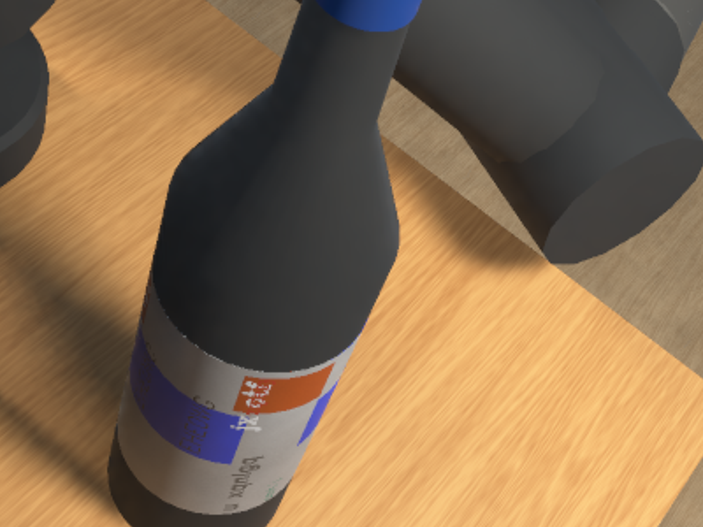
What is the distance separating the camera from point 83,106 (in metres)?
0.670

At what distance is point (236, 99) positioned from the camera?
69.9 cm

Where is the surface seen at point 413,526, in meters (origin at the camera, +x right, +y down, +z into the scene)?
(0.028, 0.118, 0.576)

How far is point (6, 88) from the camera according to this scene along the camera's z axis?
2.029 ft

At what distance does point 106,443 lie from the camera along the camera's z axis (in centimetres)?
56.4

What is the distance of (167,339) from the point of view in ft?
1.436

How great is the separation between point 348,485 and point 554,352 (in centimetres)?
13.9

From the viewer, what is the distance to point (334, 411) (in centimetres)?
60.1

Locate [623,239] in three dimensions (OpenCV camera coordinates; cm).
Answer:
(13.9, -1.2, 65.4)

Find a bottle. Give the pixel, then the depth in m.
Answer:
(271,255), 0.389 m

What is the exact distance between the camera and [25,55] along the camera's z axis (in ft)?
2.077

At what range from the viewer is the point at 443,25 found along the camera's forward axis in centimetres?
52.3
